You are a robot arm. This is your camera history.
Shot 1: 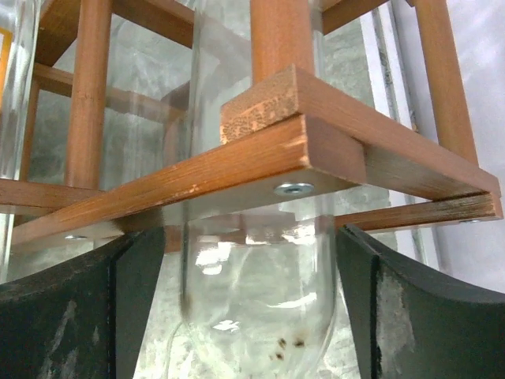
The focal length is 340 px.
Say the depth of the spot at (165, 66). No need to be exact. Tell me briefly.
About 32 cm from the camera.
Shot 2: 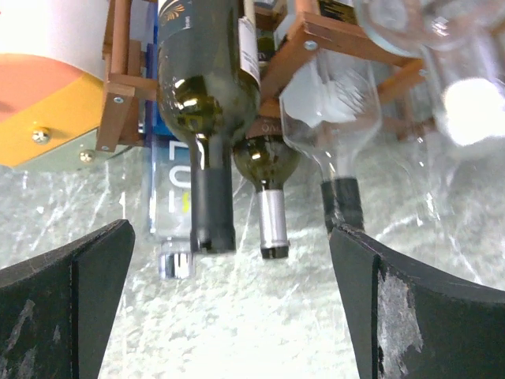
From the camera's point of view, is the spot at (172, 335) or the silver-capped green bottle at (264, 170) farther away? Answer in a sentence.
That's the spot at (172, 335).
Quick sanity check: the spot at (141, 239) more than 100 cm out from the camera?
no
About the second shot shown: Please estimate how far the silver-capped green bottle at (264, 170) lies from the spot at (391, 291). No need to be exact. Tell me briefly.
Somewhere around 28 cm.
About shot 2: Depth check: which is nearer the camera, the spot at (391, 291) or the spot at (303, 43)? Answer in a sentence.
That would be the spot at (391, 291).
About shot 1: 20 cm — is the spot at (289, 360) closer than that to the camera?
yes
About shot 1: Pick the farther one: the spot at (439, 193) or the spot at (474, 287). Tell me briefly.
the spot at (439, 193)
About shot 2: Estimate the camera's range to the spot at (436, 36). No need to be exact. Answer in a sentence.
It's about 19 cm away.
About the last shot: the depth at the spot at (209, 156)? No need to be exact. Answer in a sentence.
It's roughly 22 cm from the lens.
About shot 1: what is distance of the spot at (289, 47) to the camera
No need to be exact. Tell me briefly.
Roughly 7 cm from the viewpoint.
